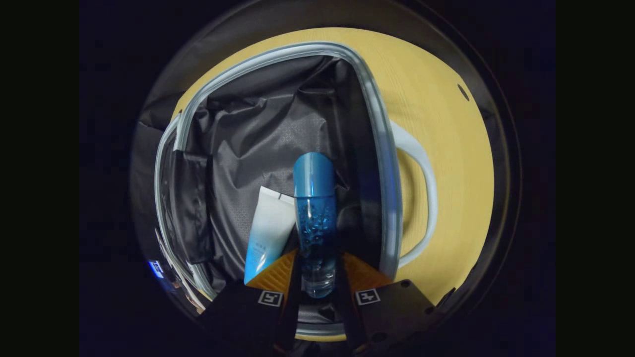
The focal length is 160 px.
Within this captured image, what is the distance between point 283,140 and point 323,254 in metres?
0.147

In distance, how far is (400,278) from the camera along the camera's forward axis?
181 millimetres

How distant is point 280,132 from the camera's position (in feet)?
0.605

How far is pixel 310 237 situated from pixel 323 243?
0.041 feet

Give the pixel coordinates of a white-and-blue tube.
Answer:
[268, 230]

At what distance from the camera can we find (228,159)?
0.664 feet

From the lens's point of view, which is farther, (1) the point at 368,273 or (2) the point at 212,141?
(2) the point at 212,141

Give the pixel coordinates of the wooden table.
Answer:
(447, 139)

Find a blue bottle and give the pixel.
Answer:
[315,208]

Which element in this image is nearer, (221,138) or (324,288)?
(324,288)

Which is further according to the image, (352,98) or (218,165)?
(218,165)

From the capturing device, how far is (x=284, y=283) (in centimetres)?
8.7

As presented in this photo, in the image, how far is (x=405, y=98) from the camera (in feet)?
0.601

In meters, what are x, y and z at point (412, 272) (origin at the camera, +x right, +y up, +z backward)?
(0.142, -0.131, -0.178)

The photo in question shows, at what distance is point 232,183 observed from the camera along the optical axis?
0.198 meters

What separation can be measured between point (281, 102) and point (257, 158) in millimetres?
93

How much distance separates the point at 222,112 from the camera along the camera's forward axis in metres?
0.204

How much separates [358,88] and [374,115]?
0.116 ft

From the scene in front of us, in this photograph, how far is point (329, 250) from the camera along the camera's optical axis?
13.0cm

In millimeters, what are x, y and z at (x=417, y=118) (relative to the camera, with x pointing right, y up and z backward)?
(152, 125, -182)
